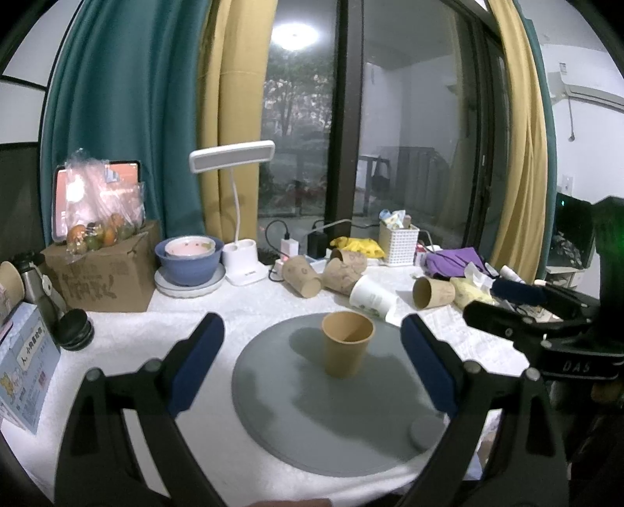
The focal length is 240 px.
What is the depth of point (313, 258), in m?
0.655
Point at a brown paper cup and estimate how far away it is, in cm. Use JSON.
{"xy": [350, 331], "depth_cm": 33.6}
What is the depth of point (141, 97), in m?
0.373
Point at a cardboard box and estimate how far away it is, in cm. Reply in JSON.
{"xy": [113, 279], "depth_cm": 33.1}
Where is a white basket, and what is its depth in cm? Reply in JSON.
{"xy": [397, 243], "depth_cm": 66.5}
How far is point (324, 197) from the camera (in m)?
0.791
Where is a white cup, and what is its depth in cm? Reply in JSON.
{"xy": [369, 296], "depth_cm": 44.4}
